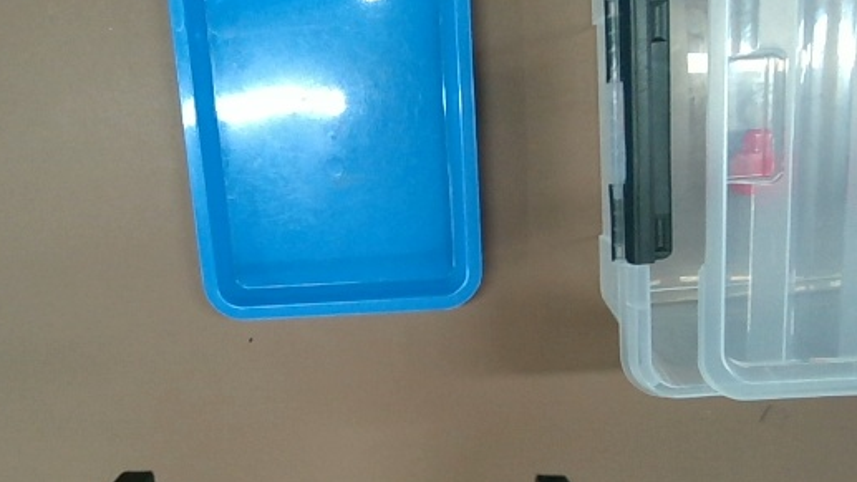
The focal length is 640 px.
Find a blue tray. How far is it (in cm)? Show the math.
Position in the image: (322, 52)
Endpoints: (185, 137), (475, 116)
Apparent size = √((475 - 185)² + (137 - 116)²) = 291 px
Physical size ≈ 26.4 cm
Distance = focal length × physical size / apparent size = 640 × 26.4 / 291 = 58.1 cm
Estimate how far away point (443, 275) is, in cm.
62.1
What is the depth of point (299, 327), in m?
0.64
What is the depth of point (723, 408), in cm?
63.6
